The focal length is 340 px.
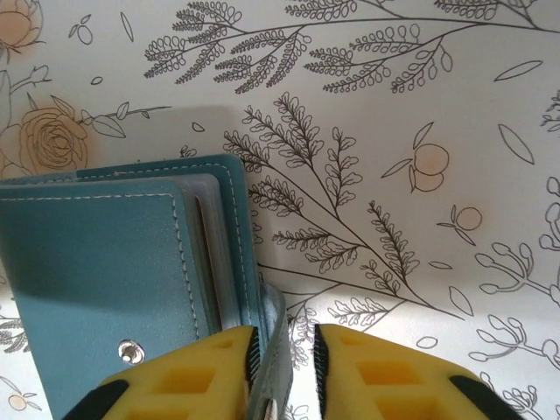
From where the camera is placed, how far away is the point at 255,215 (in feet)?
0.353

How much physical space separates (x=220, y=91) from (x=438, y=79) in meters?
0.061

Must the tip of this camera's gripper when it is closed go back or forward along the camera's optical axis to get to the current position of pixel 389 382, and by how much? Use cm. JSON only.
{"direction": "back", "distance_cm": 2.2}

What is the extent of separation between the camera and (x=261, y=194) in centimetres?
10.6

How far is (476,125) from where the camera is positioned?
0.091 metres

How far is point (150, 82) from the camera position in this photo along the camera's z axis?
10.4 cm

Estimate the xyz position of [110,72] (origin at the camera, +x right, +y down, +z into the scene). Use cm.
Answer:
(-5.3, -4.3, 10.5)

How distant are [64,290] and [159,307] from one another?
0.106ft

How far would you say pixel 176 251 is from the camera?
0.087m

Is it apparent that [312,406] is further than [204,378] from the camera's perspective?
Yes

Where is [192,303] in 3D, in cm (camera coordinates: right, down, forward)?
(-2.4, 2.5, 9.1)

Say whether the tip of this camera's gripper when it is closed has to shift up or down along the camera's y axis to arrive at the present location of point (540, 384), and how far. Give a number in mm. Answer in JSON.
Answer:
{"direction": "down", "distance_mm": 18}

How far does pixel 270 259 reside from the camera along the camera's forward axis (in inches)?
4.33

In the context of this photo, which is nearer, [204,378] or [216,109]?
[204,378]

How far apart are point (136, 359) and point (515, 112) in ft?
0.418

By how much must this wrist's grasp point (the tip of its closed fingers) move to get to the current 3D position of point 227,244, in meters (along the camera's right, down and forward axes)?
(-0.017, -0.026, 0.006)

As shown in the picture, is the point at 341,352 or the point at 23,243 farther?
the point at 23,243

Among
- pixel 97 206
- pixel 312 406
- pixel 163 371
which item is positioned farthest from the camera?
pixel 312 406

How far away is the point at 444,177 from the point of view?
9.5 centimetres

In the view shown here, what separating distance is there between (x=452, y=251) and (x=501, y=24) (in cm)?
6.1

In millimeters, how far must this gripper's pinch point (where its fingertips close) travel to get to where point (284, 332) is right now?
12

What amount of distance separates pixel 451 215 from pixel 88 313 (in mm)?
110

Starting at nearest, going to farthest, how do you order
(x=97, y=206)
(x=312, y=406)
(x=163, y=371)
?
(x=163, y=371)
(x=97, y=206)
(x=312, y=406)

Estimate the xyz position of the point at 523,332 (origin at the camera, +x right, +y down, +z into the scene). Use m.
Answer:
(0.072, 0.037, 0.101)

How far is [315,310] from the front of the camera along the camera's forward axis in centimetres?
11.1

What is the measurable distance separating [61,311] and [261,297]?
0.202 feet

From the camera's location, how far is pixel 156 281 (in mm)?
91
